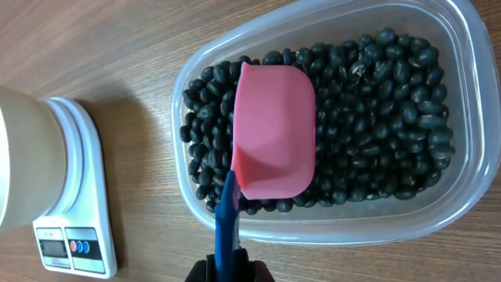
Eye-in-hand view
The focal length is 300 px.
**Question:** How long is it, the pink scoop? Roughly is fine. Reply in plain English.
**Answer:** The physical length of the pink scoop comes to roughly 6 cm.

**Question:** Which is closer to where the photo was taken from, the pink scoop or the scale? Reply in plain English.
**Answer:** Weighing the pink scoop against the scale for camera distance, the nearer is the pink scoop.

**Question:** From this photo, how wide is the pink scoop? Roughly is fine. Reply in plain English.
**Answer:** For the pink scoop, the width is 4 cm.

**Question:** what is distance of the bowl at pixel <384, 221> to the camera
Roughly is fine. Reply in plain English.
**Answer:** Measured from the camera, the bowl at pixel <384, 221> is 14 cm away.

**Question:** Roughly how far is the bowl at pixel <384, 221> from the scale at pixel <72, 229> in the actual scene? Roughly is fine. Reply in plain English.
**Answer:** Straight-line distance, the bowl at pixel <384, 221> to the scale at pixel <72, 229>: 34 cm.

